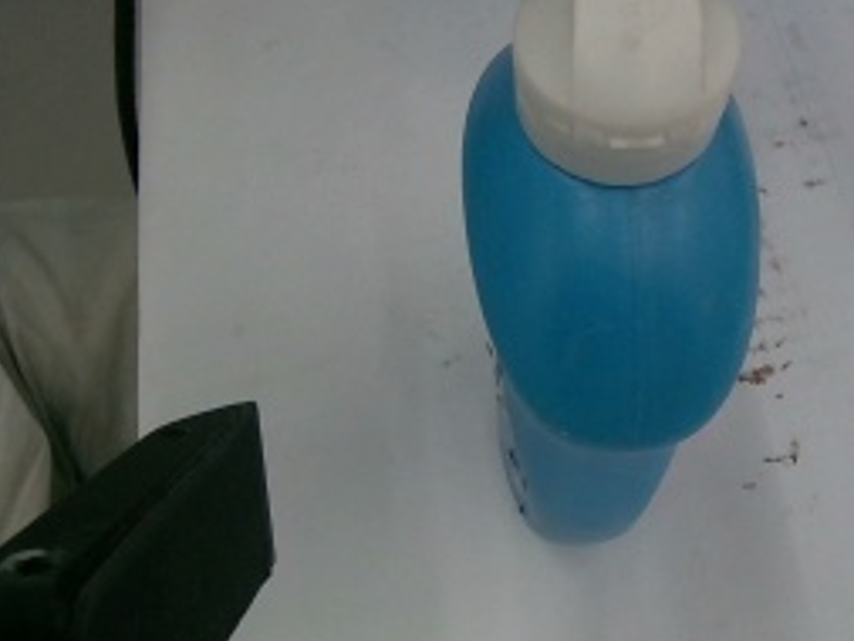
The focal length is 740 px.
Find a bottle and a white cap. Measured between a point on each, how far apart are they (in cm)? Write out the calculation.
Bottle: at (609, 180), depth ≈ 11.0 cm
White cap: at (626, 48), depth ≈ 9.6 cm
Difference in the image plane ≈ 1.3 cm
Depth difference = 11.0 - 9.6 = 1.4 cm
Total distance = sqrt(difference in the image plane^2 + depth difference^2) = sqrt(1.3^2 + 1.4^2) = 1.9 cm
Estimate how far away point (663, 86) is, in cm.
9.8
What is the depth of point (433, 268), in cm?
30.4
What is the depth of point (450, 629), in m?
0.26
